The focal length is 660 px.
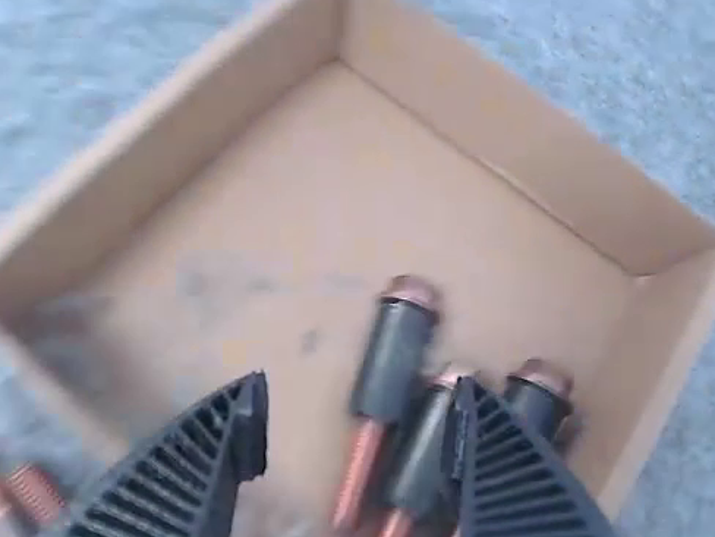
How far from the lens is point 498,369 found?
0.209m

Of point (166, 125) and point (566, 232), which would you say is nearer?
point (166, 125)

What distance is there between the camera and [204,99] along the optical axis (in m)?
0.192

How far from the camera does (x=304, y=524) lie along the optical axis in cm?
18.3

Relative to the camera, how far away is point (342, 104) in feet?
0.775

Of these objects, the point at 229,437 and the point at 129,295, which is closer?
the point at 229,437

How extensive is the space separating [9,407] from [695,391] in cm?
21.1

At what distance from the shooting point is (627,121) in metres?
0.261

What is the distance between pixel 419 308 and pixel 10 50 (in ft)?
0.538

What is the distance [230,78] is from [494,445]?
0.138 m

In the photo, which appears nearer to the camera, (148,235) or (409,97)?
(148,235)

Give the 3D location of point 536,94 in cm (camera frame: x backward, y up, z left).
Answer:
(-20.2, 5.2, -5.4)

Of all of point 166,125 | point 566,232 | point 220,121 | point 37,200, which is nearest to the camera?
point 37,200

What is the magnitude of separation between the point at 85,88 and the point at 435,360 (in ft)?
0.486

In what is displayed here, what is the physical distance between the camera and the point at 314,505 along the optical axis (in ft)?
0.606

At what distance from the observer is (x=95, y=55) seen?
0.229 meters

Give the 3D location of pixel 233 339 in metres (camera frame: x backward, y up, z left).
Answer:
(-0.197, -0.021, 0.037)

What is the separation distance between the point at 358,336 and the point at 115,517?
0.124 meters

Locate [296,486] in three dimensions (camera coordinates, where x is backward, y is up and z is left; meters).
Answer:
(-0.186, -0.061, 0.017)

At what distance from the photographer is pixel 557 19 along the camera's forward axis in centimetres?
27.6

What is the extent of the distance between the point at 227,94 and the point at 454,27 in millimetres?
108

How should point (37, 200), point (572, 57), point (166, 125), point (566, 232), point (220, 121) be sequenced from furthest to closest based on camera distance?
point (572, 57), point (566, 232), point (220, 121), point (166, 125), point (37, 200)

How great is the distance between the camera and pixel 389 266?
216mm
